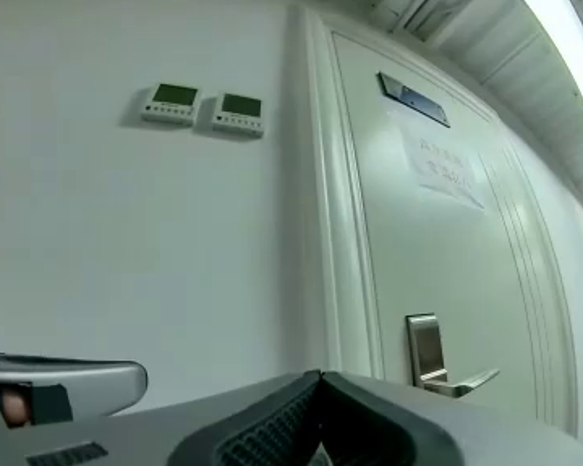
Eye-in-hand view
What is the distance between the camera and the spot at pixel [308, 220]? 14.2 inches
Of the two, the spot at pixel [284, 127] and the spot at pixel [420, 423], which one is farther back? the spot at pixel [284, 127]
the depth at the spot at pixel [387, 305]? 14.5 inches
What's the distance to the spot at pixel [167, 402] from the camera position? 8.9 inches
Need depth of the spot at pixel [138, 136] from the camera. 13.2 inches
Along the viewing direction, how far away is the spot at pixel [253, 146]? 15.6 inches
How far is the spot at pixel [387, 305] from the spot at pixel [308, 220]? 7.4 inches
